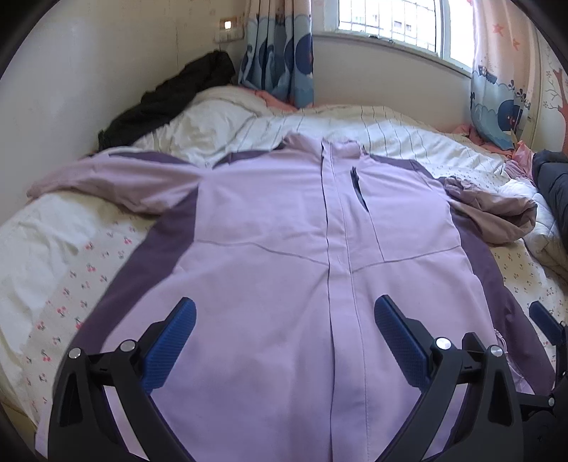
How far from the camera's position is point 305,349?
0.546 ft

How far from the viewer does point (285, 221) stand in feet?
1.002

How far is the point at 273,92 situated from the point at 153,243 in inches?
35.05

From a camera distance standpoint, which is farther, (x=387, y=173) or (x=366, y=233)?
(x=387, y=173)

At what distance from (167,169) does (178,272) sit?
0.735 ft

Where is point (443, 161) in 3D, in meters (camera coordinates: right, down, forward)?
(0.558, -0.247, 0.592)

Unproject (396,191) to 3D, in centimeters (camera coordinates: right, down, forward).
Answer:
(21.4, -7.7, 37.7)

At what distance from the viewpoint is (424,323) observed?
6.83 inches

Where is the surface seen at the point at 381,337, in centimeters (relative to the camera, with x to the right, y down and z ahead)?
(8.9, 9.6, 16.9)

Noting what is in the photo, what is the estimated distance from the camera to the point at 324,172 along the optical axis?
43.3 cm

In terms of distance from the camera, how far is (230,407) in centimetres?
12.5

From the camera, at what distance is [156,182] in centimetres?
33.6

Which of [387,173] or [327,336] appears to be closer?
[327,336]

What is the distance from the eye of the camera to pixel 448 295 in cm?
19.0

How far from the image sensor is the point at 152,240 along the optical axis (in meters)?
0.281

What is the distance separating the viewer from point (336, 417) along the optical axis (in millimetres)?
111

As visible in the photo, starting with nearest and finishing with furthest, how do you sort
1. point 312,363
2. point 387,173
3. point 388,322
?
point 388,322 → point 312,363 → point 387,173

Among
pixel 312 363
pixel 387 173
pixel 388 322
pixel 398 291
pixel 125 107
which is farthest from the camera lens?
pixel 125 107

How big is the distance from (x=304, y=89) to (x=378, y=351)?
39.04 inches

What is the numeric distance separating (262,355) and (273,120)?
75.5cm

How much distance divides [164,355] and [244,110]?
834 millimetres

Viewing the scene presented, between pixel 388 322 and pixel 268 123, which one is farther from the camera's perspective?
pixel 268 123

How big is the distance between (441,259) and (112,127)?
2.983 feet
